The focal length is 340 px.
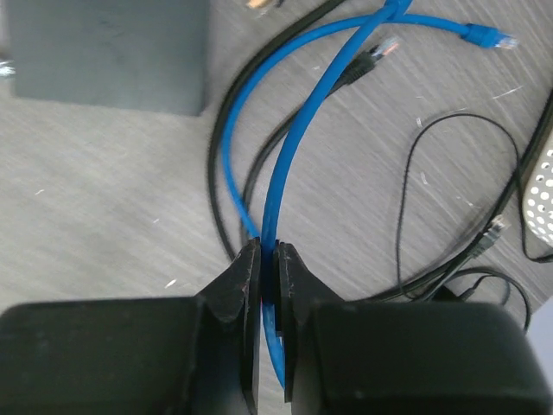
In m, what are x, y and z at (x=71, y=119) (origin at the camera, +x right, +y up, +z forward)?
(-0.132, 0.056, 0.214)

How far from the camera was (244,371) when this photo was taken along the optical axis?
7.8 cm

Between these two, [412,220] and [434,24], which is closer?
[434,24]

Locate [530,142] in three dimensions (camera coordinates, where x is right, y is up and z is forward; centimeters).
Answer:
(22.5, 5.8, 29.8)

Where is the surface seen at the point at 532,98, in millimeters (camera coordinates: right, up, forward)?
(216, 92, 284)

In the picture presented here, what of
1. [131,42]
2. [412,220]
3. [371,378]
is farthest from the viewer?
[412,220]

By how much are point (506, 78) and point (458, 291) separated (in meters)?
0.206

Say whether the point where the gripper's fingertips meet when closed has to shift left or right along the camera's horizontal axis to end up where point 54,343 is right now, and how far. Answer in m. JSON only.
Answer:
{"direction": "left", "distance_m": 0.018}

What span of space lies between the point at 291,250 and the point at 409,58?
0.647ft

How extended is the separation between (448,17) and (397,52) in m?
0.045

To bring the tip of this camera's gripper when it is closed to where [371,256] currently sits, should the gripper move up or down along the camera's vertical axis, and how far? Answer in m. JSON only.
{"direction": "down", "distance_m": 0.026}

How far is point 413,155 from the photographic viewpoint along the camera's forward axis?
0.909 feet

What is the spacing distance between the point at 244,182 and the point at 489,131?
213 millimetres

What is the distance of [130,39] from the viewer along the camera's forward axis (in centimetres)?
18.3

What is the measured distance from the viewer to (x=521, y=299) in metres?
0.374

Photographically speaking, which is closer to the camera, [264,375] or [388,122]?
[388,122]

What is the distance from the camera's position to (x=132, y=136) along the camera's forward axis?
0.739 ft

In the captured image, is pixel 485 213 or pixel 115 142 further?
pixel 485 213

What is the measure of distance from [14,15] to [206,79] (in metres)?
0.102

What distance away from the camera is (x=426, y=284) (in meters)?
0.327

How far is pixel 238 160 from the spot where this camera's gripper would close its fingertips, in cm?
11.3

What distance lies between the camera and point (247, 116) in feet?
0.778

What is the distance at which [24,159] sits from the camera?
21.6 centimetres

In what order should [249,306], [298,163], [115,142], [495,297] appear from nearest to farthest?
1. [249,306]
2. [115,142]
3. [298,163]
4. [495,297]

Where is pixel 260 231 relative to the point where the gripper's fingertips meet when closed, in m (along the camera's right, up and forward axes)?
(-0.011, -0.001, 0.120)

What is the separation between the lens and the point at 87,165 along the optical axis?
22.6 centimetres

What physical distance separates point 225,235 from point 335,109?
0.126m
